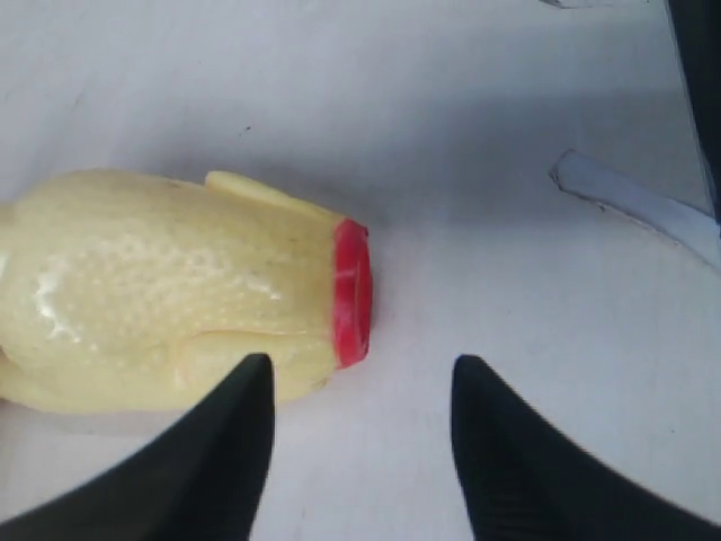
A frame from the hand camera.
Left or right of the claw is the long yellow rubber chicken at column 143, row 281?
Left.

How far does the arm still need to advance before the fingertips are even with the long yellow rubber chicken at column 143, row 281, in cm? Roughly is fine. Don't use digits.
Five centimetres.

